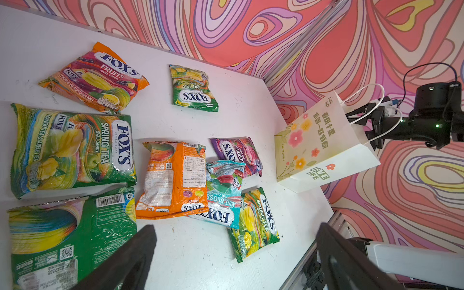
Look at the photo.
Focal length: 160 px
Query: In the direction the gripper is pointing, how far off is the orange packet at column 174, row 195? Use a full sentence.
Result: Counting only the direction the gripper points, the orange packet at column 174, row 195 is ahead of the jaw tips by 171 millimeters.
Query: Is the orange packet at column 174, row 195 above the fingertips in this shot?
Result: Yes.
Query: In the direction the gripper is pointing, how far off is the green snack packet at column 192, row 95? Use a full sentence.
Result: Counting only the direction the gripper points, the green snack packet at column 192, row 95 is ahead of the jaw tips by 417 millimeters.
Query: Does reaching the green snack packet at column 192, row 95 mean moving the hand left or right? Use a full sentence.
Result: Relative to the end effector, the green snack packet at column 192, row 95 falls on the left.
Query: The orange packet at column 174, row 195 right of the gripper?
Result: no
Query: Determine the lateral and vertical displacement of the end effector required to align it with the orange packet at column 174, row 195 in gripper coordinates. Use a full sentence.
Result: To line the gripper up with the orange packet at column 174, row 195 in its own frame, it should move 108 millimeters to the left and 134 millimeters down.
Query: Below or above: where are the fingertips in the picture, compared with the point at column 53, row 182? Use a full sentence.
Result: In the picture, the fingertips are below the point at column 53, row 182.
